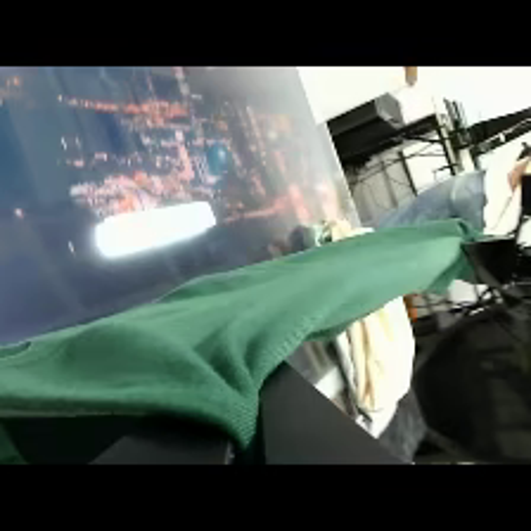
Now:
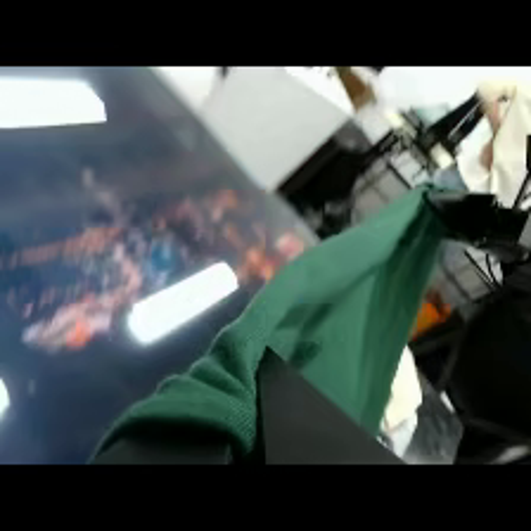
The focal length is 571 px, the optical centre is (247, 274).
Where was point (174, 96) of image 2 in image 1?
out of view
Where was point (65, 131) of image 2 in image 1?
out of view
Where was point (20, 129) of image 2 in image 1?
out of view
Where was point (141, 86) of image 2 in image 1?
out of view
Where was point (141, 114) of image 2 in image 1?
out of view
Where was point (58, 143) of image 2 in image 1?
out of view
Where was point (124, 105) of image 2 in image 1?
out of view
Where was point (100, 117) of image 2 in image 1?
out of view
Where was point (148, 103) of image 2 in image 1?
out of view
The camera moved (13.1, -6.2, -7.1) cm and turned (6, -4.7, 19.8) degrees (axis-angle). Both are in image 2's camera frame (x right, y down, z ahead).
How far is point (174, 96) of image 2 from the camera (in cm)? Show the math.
Same point in image 1: out of view, so can't triangulate
Depth by eye ≈ 129.4 cm
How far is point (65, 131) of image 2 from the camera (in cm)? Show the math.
Same point in image 1: out of view, so can't triangulate
Depth by eye ≈ 95.7 cm
